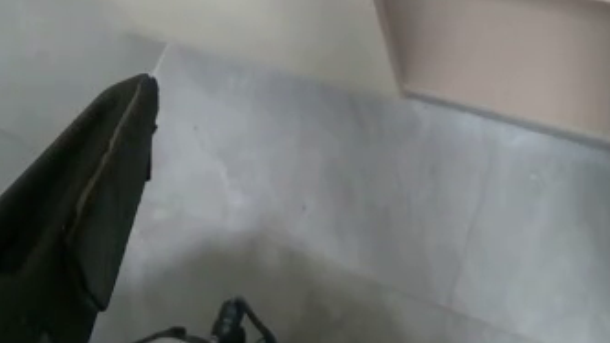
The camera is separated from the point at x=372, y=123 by 86 centimetres.
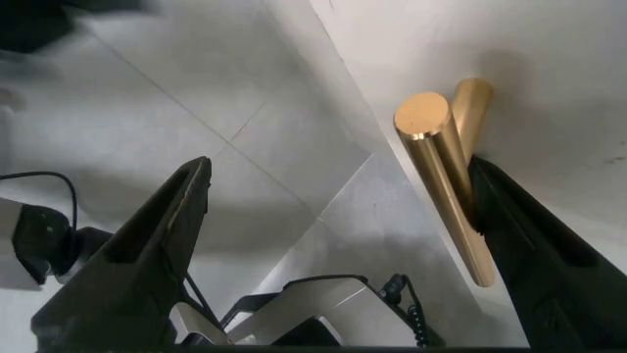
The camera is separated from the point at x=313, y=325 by 79 centimetres.
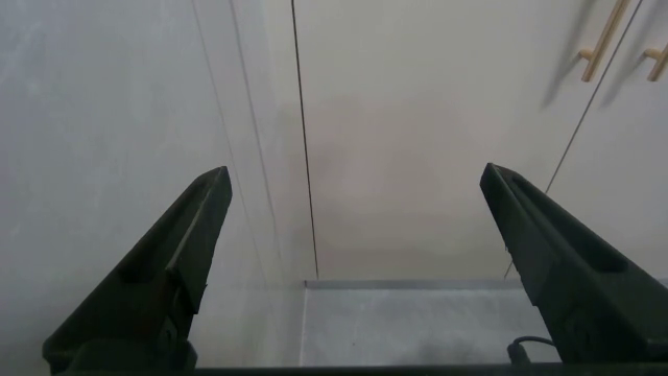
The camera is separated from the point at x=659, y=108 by 47 centimetres.
